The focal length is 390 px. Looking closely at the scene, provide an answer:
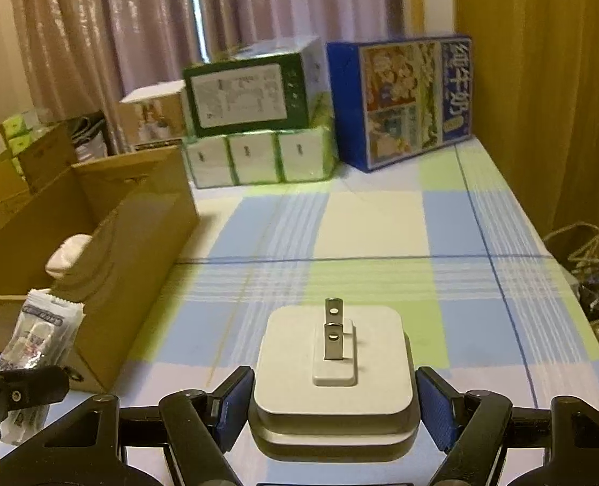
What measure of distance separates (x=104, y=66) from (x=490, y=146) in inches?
63.80

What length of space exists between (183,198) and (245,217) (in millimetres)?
101

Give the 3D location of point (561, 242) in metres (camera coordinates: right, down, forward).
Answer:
(0.712, -0.016, 0.930)

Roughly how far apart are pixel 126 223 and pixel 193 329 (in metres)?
0.140

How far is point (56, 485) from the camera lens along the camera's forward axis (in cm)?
4.9

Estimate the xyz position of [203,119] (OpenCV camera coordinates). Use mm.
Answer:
(-167, -215, 657)

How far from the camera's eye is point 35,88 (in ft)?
5.471

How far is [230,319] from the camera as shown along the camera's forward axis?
0.435m

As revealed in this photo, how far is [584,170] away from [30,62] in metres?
2.388

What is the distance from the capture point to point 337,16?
1.446 metres

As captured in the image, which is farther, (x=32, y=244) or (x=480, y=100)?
(x=480, y=100)

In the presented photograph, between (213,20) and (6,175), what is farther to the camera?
(213,20)

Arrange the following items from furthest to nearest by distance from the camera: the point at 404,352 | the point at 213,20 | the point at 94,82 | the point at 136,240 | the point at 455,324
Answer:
the point at 94,82
the point at 213,20
the point at 136,240
the point at 455,324
the point at 404,352

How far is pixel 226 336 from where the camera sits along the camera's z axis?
1.358 feet

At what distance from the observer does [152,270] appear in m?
0.476

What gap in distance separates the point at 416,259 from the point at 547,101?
0.604m

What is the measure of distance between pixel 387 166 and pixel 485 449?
676mm

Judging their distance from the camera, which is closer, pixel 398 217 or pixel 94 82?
pixel 398 217

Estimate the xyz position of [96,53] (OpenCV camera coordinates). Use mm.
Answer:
(-938, -882, 1527)

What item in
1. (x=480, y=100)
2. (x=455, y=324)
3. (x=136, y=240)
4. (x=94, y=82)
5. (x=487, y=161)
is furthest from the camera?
(x=94, y=82)

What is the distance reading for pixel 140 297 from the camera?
1.445ft

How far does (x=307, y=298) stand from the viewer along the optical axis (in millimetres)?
448

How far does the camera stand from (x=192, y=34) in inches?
58.86
